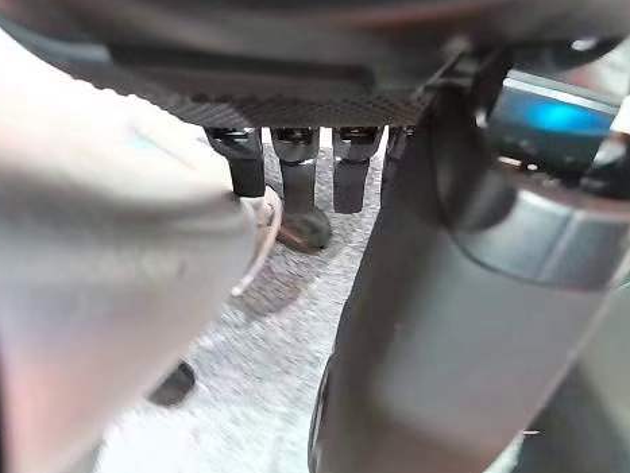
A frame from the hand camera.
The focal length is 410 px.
Work out which of pixel x=324, y=290 and pixel x=155, y=62 is closer to the camera. Answer: Pixel x=155, y=62.
Can you tell how far pixel x=45, y=342 is from the camera? Answer: Pixel x=45, y=342 sits about 9.6 cm away.
Depth of pixel x=140, y=426 from the viewer? Answer: 60.6 cm or so.
Find the depth of pixel x=194, y=437. Answer: 61.8 cm from the camera.
how about pixel x=15, y=408, is it farther than 20 cm from the camera Answer: no
What's the distance from my viewpoint to pixel x=274, y=287? Answer: It's 58.0 cm away.
What is the Euclidean distance between pixel x=140, y=426 and pixel x=274, y=287? Answer: It comes to 27.9 cm.
